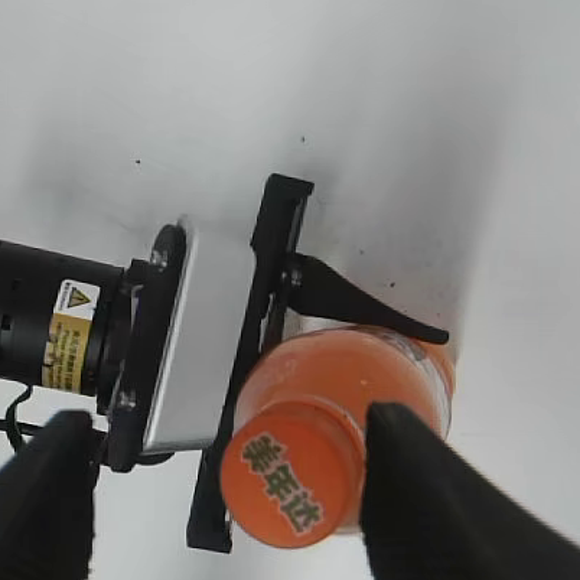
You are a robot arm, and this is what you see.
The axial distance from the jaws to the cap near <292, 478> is 0.02 m.
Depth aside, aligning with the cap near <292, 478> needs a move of 0.01 m right and 0.02 m down.
